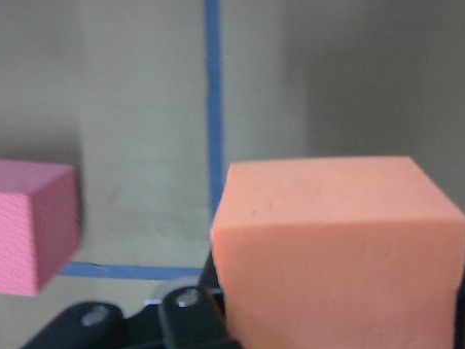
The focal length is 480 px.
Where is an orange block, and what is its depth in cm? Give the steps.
Position in the image: (340, 252)
Endpoints: (216, 267), (463, 267)
Apparent span = 463 − 216 = 247 px
Real span ≈ 6.0 cm
Distance = focal length × real span / apparent span = 480 × 6.0 / 247 = 11.7 cm
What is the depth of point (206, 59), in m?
0.308
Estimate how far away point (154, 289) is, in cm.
34.4
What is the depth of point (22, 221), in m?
0.276
